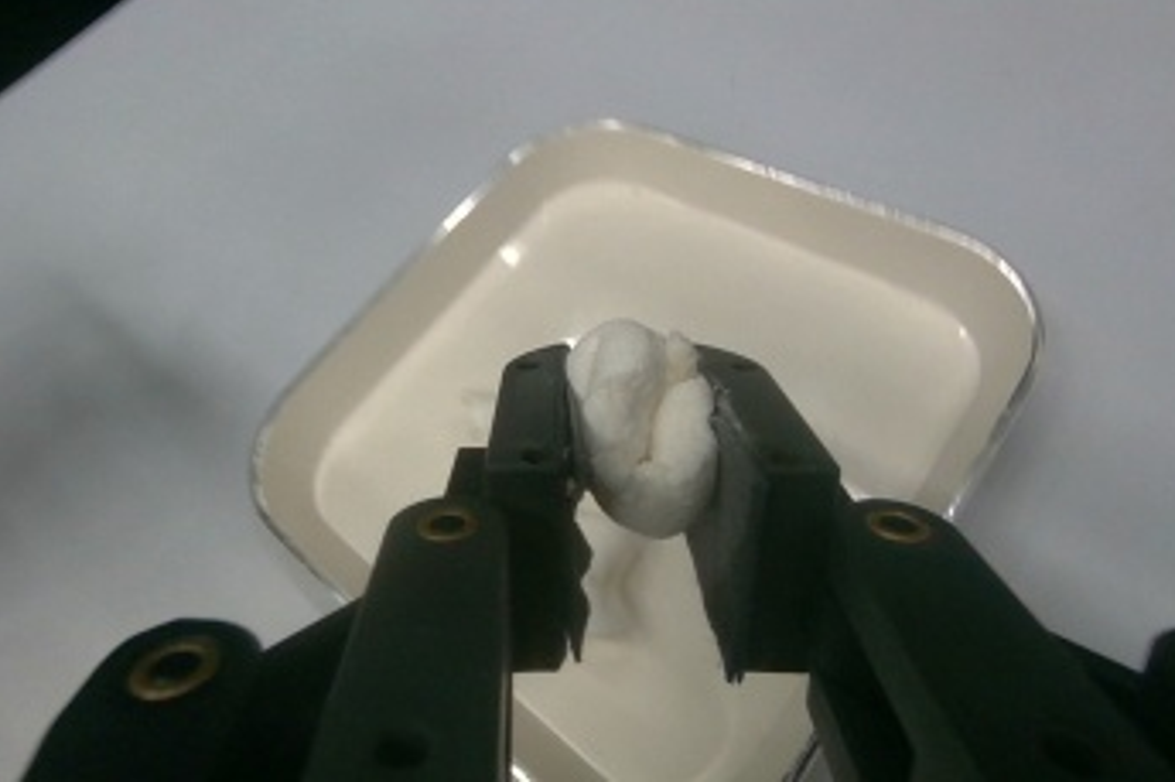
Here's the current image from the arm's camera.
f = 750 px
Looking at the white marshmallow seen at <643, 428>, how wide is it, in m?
Just about 0.016 meters.
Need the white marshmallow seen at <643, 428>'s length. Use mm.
That's around 28 millimeters.
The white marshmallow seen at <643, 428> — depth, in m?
Roughly 0.094 meters.
